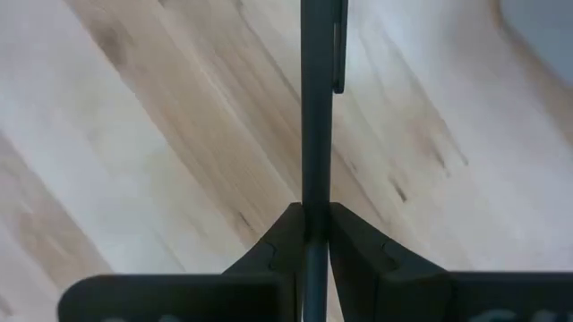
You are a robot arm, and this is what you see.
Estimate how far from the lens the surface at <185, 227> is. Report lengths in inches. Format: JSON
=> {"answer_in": 6.9}
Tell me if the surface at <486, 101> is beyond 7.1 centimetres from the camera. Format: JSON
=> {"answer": true}
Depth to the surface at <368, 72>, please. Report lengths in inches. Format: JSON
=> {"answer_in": 5.8}
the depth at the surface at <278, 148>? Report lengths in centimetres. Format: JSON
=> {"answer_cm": 15.9}
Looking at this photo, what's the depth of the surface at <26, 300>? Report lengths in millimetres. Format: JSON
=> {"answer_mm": 202}
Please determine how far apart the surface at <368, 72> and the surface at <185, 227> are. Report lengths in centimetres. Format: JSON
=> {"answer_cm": 13.6}
